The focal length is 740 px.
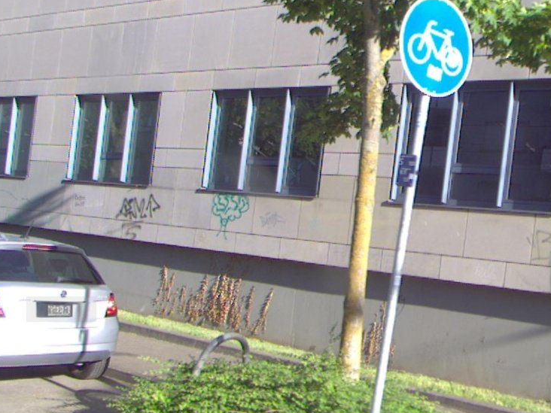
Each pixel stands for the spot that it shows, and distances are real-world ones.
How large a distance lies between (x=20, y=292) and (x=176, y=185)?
18.5 feet

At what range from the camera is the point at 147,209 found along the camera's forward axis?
1407cm

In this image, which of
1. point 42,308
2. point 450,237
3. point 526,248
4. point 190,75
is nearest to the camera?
point 42,308

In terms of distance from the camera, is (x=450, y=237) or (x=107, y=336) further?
(x=450, y=237)

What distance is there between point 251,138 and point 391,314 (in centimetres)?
393

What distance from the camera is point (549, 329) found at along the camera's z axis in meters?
8.75

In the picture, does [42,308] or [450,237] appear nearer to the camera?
[42,308]

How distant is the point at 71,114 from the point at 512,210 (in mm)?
9849

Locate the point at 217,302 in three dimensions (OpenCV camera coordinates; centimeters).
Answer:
(-93, 157, 1283)

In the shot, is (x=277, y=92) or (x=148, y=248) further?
(x=148, y=248)

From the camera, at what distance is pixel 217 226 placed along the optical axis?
12.8m

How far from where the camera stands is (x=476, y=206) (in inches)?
378

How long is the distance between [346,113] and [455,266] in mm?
3058

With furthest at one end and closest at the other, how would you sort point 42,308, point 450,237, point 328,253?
point 328,253, point 450,237, point 42,308

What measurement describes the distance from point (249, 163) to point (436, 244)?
388 centimetres

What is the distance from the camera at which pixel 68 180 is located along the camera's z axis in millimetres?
15825

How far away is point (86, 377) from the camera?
8567 mm

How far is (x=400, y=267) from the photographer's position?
10.2m

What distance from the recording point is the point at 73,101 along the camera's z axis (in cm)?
1599

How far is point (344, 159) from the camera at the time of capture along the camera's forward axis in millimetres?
11124

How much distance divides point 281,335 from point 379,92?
6653mm

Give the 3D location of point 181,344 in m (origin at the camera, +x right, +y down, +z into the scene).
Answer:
(-1.31, 1.92, 11.05)

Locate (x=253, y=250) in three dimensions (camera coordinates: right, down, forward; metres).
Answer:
(-0.32, 0.68, 12.16)
